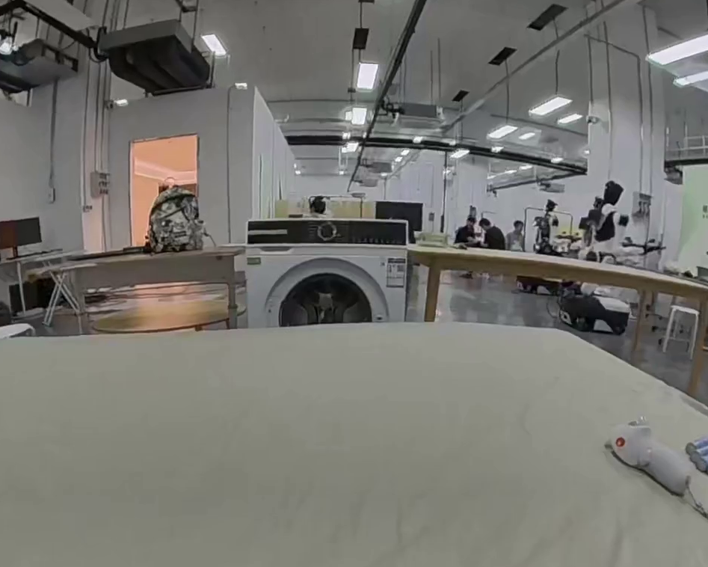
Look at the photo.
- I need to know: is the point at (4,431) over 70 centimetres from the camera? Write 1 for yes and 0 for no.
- 0
